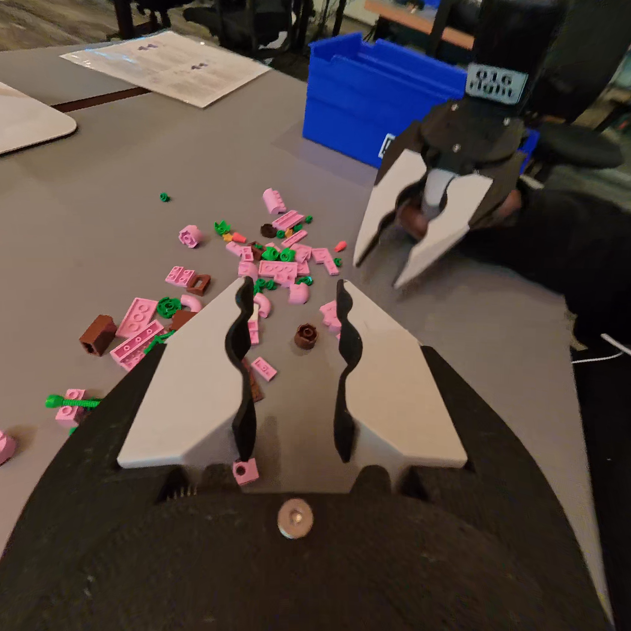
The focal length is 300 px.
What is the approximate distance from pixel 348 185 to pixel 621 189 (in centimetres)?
403.4

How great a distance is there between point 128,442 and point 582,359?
0.373 meters

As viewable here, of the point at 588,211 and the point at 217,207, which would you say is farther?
the point at 588,211

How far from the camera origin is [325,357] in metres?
0.217

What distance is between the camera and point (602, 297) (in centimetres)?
31.9

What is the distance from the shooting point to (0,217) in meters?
0.217

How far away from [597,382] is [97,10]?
14.654 ft

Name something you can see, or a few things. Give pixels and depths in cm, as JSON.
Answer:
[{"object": "desk", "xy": [57, 225], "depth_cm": 22.7}]

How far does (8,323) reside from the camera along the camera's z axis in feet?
0.568

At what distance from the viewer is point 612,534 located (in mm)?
187

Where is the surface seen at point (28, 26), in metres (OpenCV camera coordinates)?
(-2.169, -2.168, 2.133)

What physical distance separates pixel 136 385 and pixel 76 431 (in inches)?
0.62

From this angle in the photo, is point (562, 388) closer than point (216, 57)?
Yes

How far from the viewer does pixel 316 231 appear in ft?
1.007

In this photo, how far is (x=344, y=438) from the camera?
0.079 metres

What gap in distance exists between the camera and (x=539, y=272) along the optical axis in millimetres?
336

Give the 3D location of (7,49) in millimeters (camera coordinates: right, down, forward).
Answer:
(-2018, -1736, 1847)

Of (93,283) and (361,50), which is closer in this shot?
(93,283)
